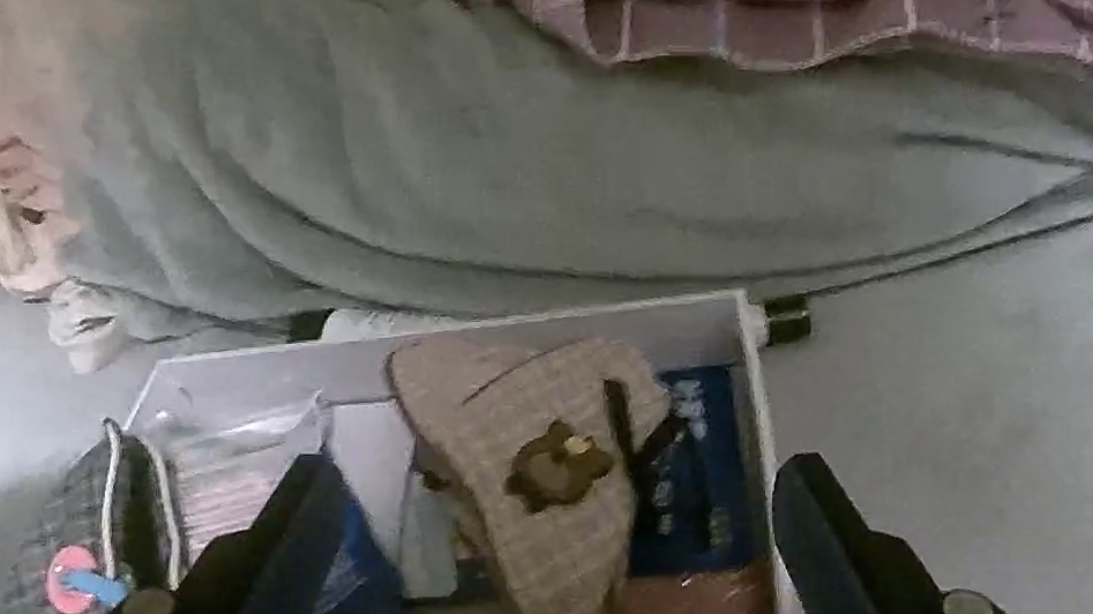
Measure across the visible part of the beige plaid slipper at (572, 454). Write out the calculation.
Real span ≈ 6.1 cm
Opposite edges: (476, 513), (669, 397)
Span in pixels = √((669 - 476)² + (513 - 397)²) = 225 px
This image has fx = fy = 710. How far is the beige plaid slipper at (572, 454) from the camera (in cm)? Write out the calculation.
Depth = focal length × real span / span in pixels = 710 × 6.1 / 225 = 19.2 cm
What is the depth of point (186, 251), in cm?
33.4
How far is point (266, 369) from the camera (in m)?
0.291
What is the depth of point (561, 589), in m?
0.165
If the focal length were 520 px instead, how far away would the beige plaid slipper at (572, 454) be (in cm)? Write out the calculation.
Depth = focal length × real span / span in pixels = 520 × 6.1 / 225 = 14.1 cm
